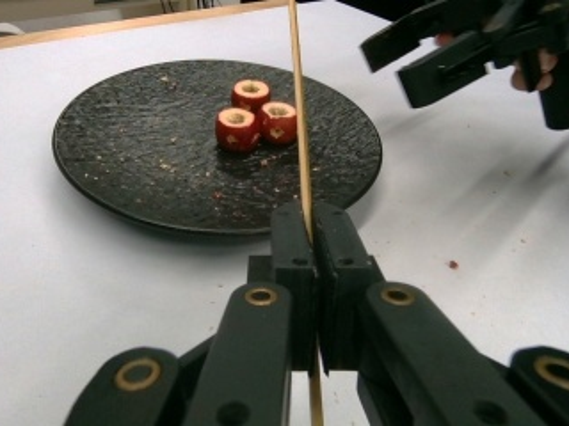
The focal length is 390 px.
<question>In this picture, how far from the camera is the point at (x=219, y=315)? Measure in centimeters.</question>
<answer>It's roughly 17.5 cm from the lens.</answer>
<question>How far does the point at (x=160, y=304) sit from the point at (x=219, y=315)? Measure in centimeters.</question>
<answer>I'd say 2.7 cm.</answer>
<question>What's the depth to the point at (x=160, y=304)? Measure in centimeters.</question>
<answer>17.4 cm or so.</answer>
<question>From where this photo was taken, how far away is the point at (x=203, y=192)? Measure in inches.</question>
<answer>8.6 in.</answer>
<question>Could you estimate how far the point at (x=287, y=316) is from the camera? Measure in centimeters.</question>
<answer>About 6.6 cm from the camera.</answer>
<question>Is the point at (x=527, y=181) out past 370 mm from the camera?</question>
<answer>no</answer>
